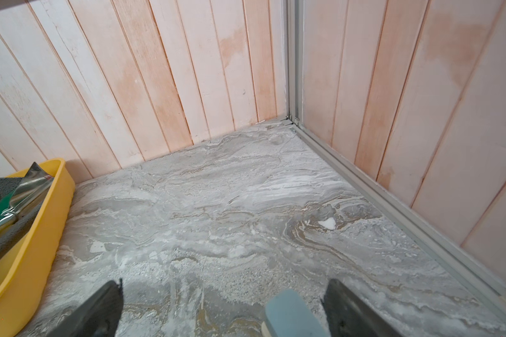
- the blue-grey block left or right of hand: right
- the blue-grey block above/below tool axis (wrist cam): down: 91 mm
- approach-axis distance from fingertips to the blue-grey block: 43 mm
